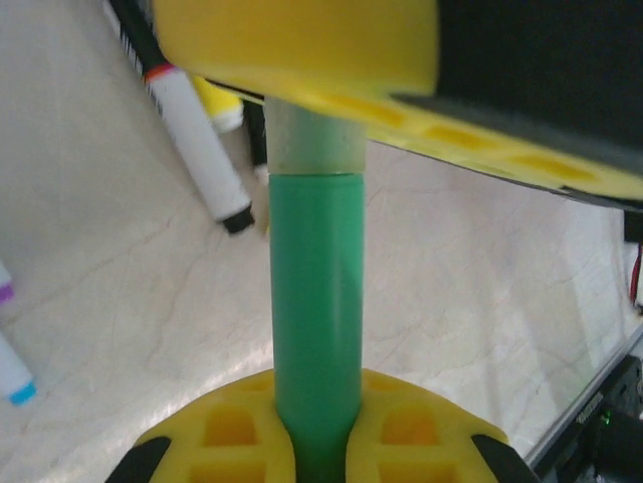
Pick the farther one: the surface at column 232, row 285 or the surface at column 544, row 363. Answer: surface at column 544, row 363
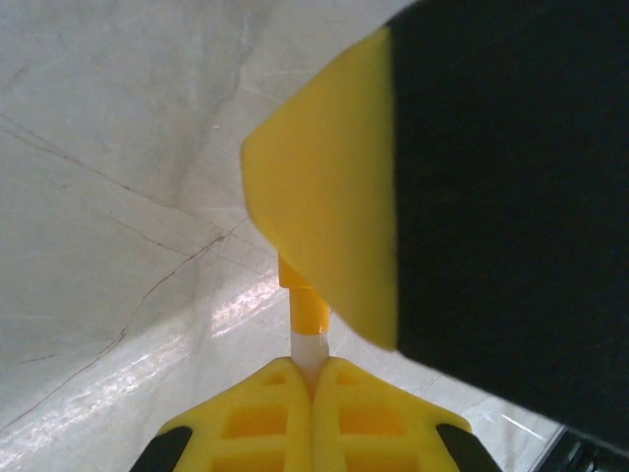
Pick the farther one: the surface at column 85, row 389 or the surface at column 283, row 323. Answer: surface at column 283, row 323
